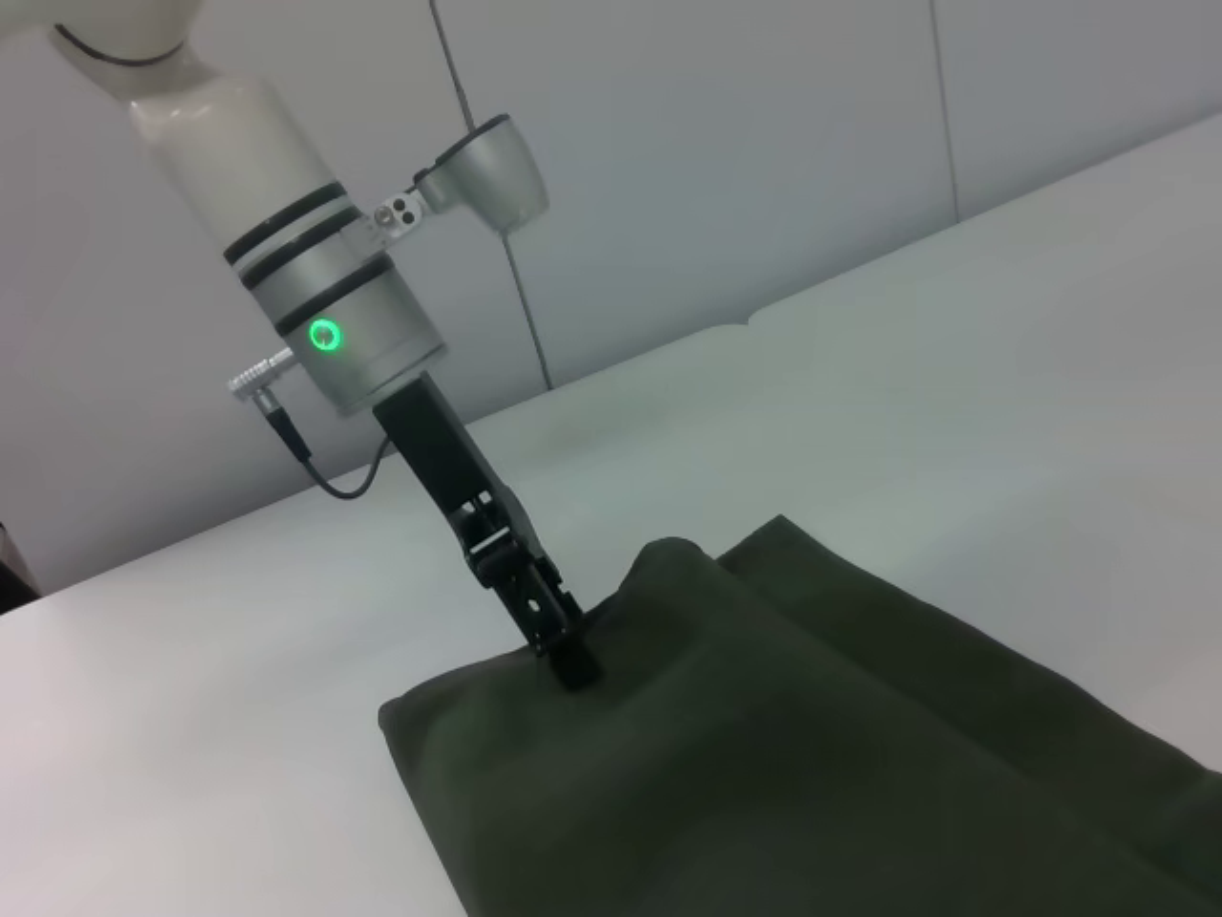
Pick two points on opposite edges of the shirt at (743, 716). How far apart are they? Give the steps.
Physical size ≈ 31.7 cm
Endpoints: (380, 716), (1117, 716)
Size in the image = 1117 − 380 = 737 px
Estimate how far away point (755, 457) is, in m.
0.70
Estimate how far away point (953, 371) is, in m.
0.73
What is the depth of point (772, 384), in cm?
78.7
